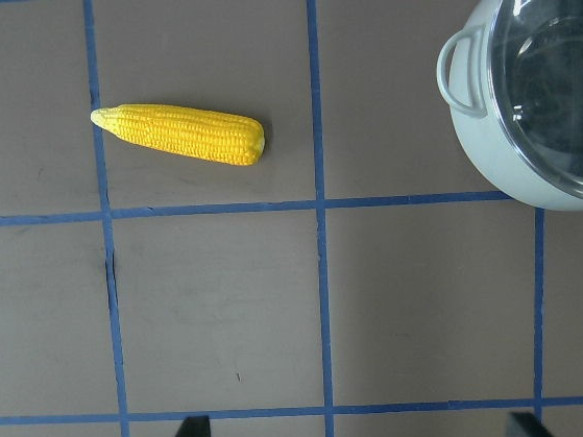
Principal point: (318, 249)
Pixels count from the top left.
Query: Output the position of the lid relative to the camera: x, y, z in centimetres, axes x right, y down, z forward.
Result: (24.3, -18.7, 46.9)
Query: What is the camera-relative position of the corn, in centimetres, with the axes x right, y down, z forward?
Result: (-10.3, -11.3, 48.2)
